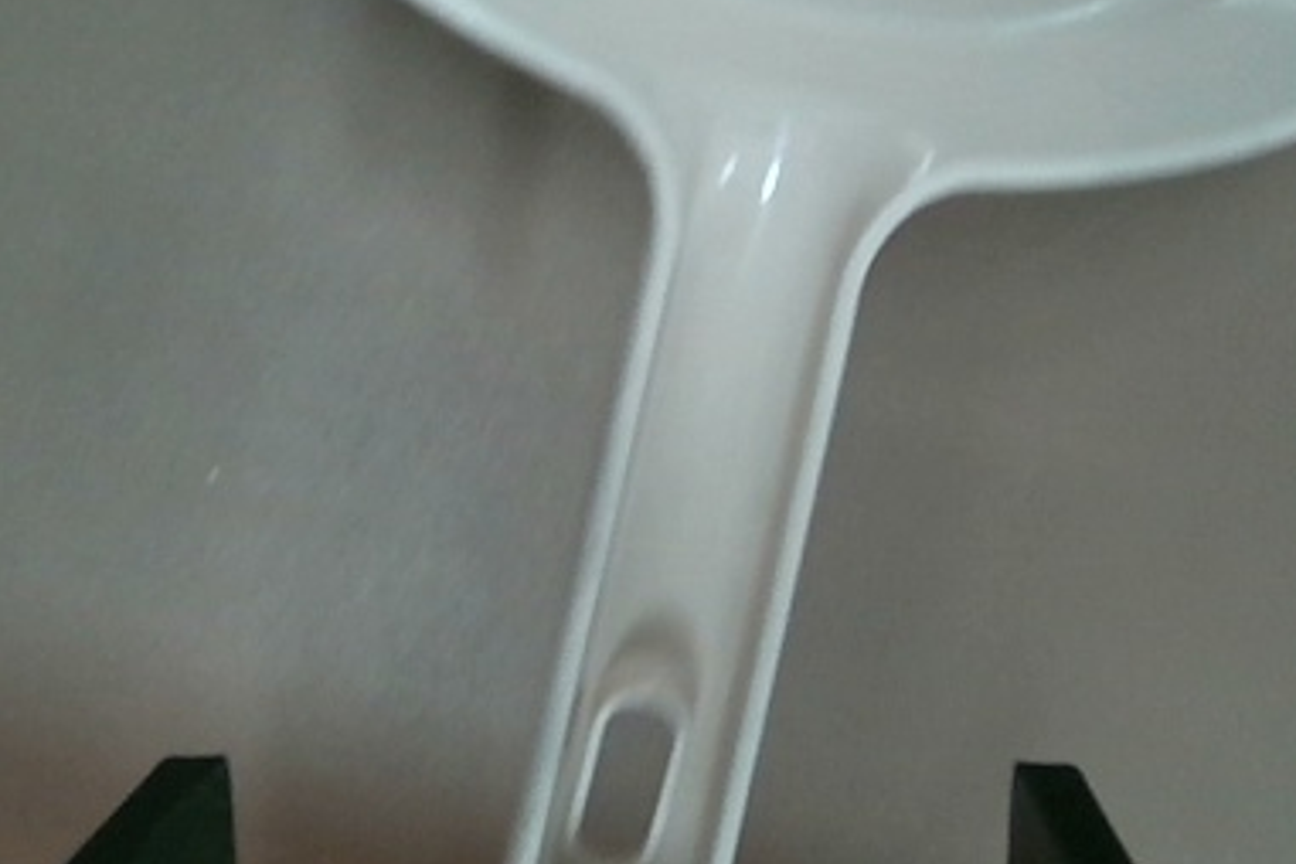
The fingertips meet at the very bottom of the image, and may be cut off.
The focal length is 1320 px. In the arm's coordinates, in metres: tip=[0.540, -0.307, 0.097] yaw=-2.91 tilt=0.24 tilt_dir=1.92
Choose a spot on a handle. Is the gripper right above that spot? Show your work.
Handle: pixel (688, 637)
Spot straight below the gripper: (627, 708)
Error right in the picture ≈ 0.009 m
Error up in the picture ≈ 0.010 m
Picture right, in the arm's axes = (cos(yaw), sin(yaw)) = (cos(-2.91), sin(-2.91)) = (-0.973, -0.230)
Picture up, in the arm's axes = (-sin(yaw), cos(yaw)) = (0.230, -0.973)
Move = error right × picture right + error up × picture up = 0.009 × (-0.973, -0.230) + 0.010 × (0.230, -0.973) = (-0.006, -0.012) m
Goal = tip + move = (0.540, -0.307) + (-0.006, -0.012) = (0.534, -0.319) m
Distance to move = √((-0.006)² + (-0.012)²) = 0.013 m
Lined up (within 0.02 m)? 0.013 < 0.02, so yes
